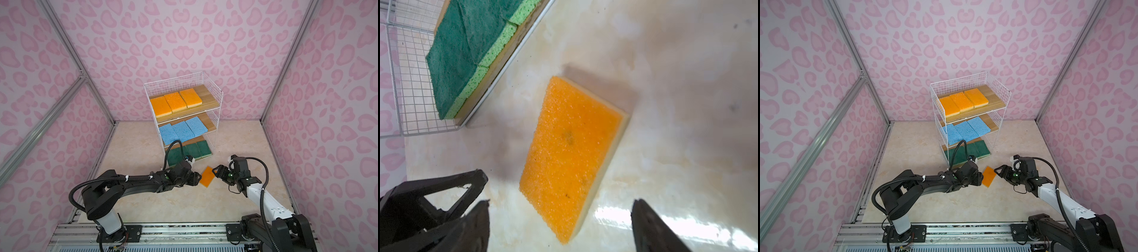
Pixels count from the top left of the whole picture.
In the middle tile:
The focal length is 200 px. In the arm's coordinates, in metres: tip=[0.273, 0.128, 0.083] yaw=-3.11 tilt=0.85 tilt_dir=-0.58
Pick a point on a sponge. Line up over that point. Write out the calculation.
Sponge: at (572, 153)
Going straight down, the gripper lands at: (626, 168)
Error right in the picture ≈ -0.033 m
Error up in the picture ≈ 0.008 m
Picture right, in the arm's axes = (cos(yaw), sin(yaw)) = (cos(-3.11), sin(-3.11)) = (-1.000, -0.032)
Picture up, in the arm's axes = (-sin(yaw), cos(yaw)) = (0.032, -1.000)
Move = error right × picture right + error up × picture up = -0.033 × (-1.000, -0.032) + 0.008 × (0.032, -1.000) = (0.033, -0.007) m
Target = tip + move = (0.273, 0.128) + (0.033, -0.007) = (0.306, 0.121) m
Length of the move = √(0.033² + (-0.007)²) = 0.034 m
Already lined up (within 0.02 m)? 0.034 ≥ 0.02, so no
